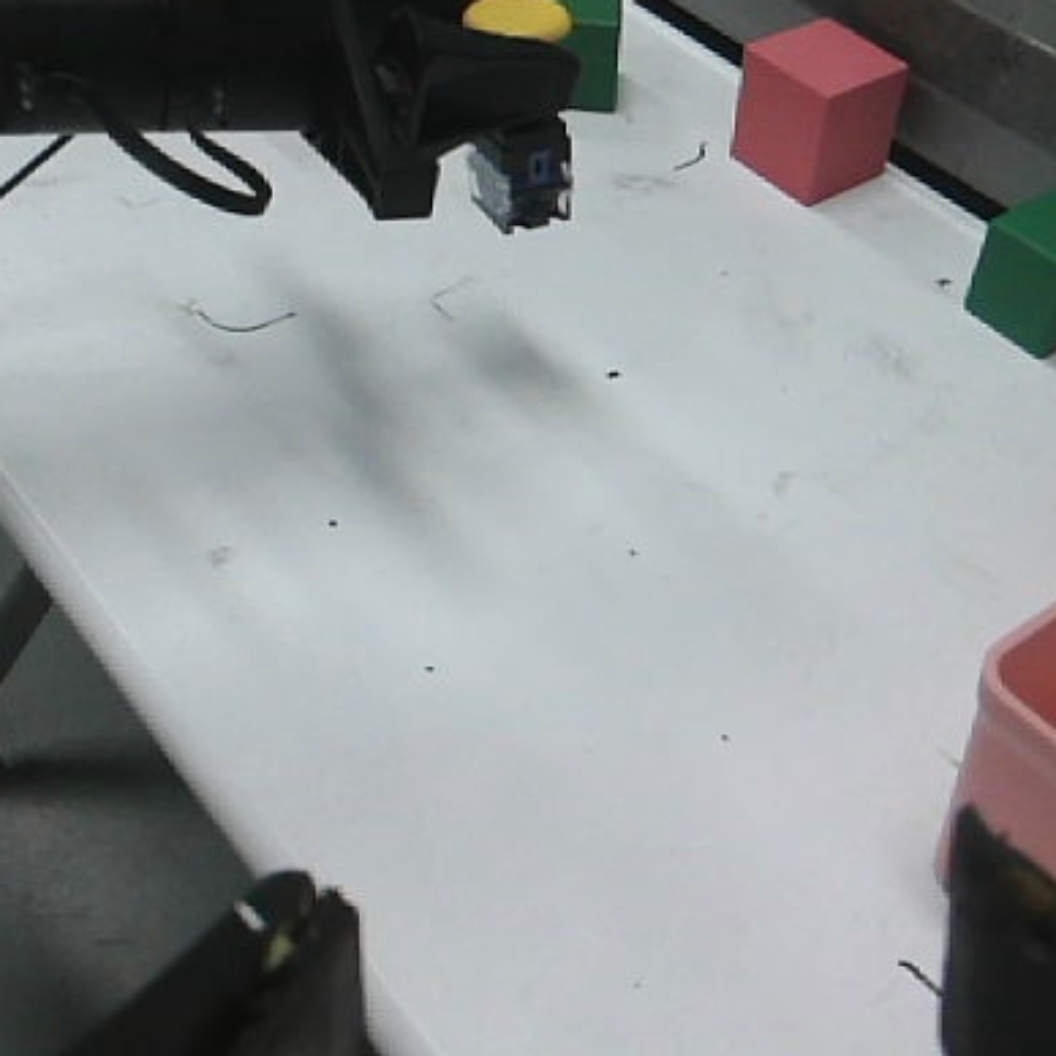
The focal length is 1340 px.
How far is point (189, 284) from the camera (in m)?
0.613
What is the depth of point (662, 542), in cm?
53.2
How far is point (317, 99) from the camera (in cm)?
46.0
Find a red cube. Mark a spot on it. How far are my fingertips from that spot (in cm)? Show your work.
Where the fingertips would meet: pixel (652, 959), depth ≈ 11.7 cm
Red cube: pixel (817, 112), depth ≈ 65.7 cm
Forward = object depth - fingertip depth = 65.7 - 11.7 = 54.0 cm
Right of the fingertips ≈ 9.5 cm
Down from the fingertips ≈ -26.6 cm
Total distance = √(forward² + right² + down²) = √(54.0² + 9.5² + (-26.6)²) = 60.9 cm
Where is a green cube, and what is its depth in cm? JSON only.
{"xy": [1051, 262], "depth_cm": 59.4}
